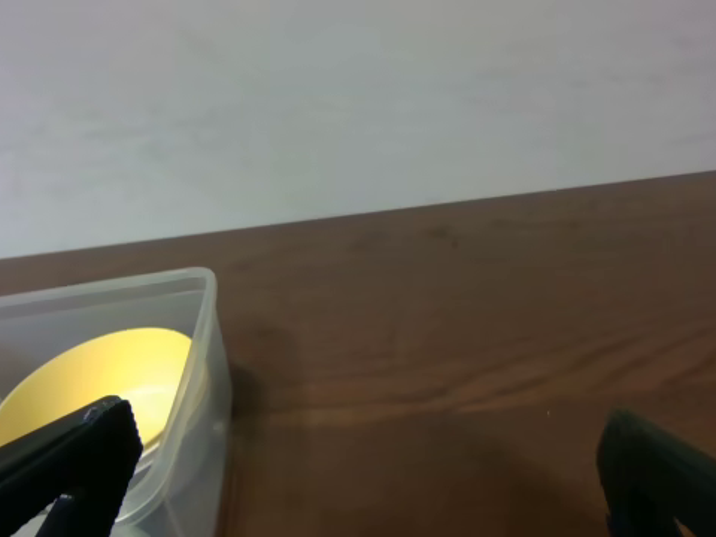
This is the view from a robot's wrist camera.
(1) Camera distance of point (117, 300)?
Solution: About 326 millimeters.
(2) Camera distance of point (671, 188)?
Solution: About 585 millimeters.
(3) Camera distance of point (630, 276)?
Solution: About 435 millimeters.
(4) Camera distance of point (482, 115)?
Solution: About 568 millimeters.
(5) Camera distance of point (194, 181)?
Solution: About 588 millimeters.
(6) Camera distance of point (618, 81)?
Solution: About 558 millimeters.
